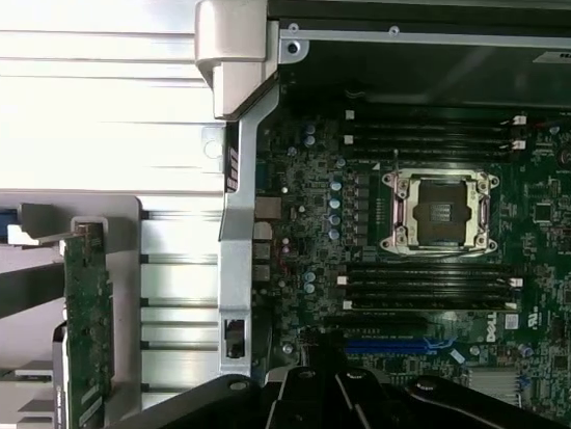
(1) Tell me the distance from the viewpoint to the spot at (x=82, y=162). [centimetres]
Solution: 37.4 centimetres
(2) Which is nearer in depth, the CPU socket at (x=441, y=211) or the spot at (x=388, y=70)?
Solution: The spot at (x=388, y=70)
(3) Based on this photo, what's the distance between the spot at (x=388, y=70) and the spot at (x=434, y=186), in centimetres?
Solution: 12.0 centimetres
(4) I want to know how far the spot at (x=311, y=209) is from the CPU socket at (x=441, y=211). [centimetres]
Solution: 11.2 centimetres
